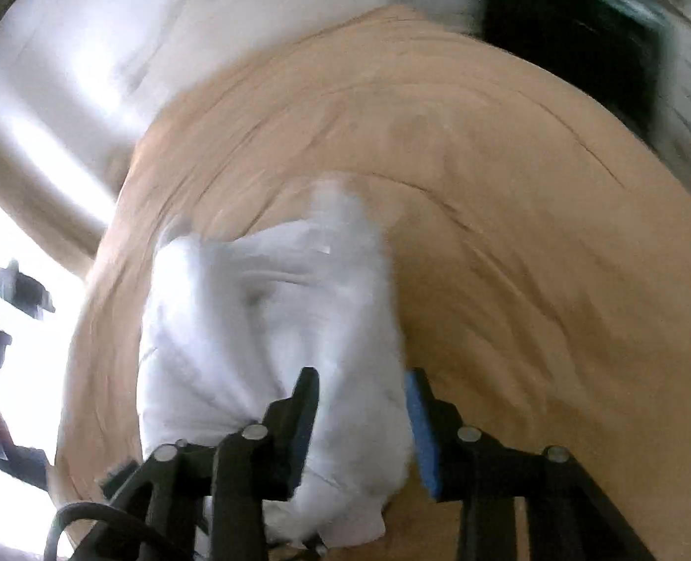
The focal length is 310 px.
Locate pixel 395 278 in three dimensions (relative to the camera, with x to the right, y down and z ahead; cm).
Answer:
(5.7, -0.2, 34.3)

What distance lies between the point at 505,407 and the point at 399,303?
0.515 ft

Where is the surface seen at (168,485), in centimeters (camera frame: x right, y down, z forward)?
(-4.7, 5.2, 5.5)

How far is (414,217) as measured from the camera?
0.373 m

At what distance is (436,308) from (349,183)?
247 millimetres

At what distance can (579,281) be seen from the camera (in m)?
0.248

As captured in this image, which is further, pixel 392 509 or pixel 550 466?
pixel 392 509

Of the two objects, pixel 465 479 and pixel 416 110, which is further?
pixel 416 110

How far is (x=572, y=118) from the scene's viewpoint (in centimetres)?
34.9

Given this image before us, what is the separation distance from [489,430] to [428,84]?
2.054 feet

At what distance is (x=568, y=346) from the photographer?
0.228 metres

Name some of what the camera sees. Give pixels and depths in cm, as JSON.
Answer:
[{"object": "bedspread", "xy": [537, 268], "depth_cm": 27.6}]

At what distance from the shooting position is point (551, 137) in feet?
1.124

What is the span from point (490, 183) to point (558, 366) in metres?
0.243

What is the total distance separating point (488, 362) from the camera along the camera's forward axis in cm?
25.7

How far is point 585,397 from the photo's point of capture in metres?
0.198

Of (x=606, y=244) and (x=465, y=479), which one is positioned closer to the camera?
(x=465, y=479)

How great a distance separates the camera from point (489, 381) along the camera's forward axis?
0.248 m
